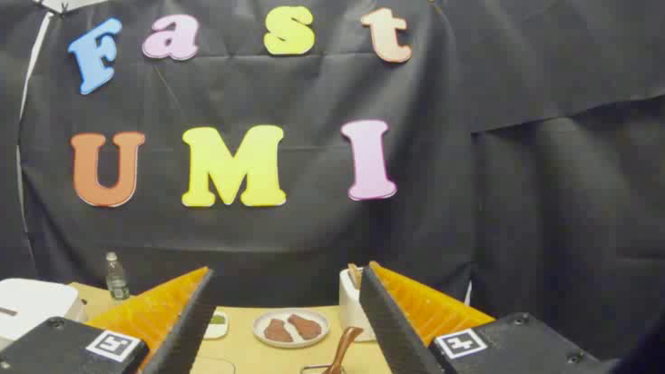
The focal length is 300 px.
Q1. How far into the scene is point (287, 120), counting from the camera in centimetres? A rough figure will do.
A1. About 99 centimetres.

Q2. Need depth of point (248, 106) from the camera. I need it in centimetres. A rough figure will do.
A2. About 96 centimetres.

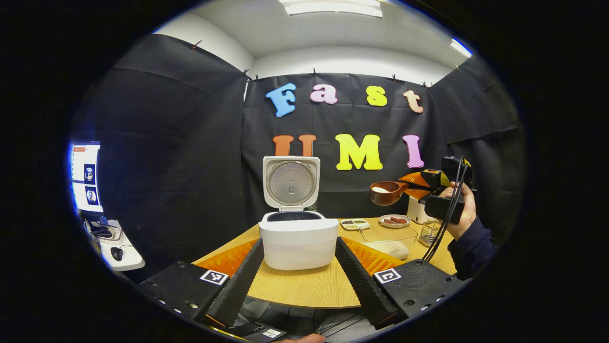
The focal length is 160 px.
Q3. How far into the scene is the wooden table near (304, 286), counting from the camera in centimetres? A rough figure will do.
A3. About 27 centimetres.

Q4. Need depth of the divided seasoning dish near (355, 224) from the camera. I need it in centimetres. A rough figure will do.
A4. About 71 centimetres.

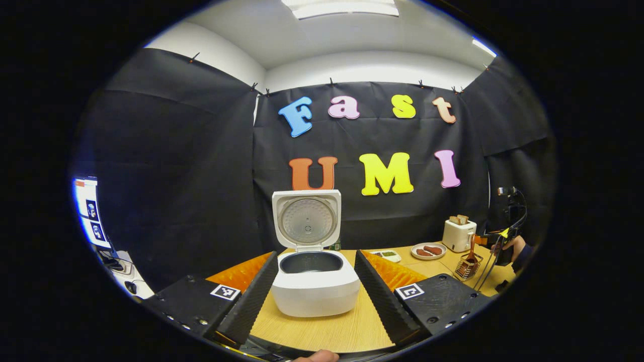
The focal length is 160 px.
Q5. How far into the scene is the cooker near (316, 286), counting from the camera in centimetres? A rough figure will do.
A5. About 26 centimetres.

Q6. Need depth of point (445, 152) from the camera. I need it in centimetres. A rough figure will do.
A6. About 82 centimetres.

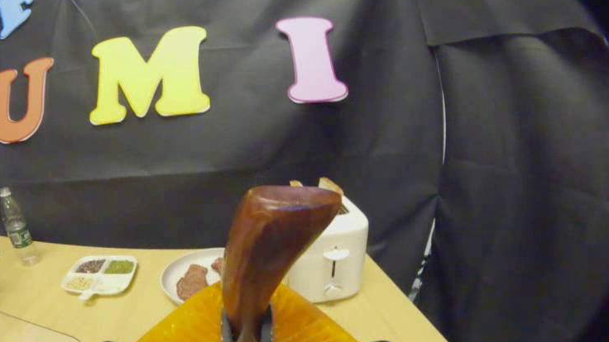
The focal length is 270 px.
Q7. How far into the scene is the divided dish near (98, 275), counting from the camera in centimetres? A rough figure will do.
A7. About 38 centimetres.

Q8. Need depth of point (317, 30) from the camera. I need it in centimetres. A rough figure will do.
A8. About 70 centimetres.

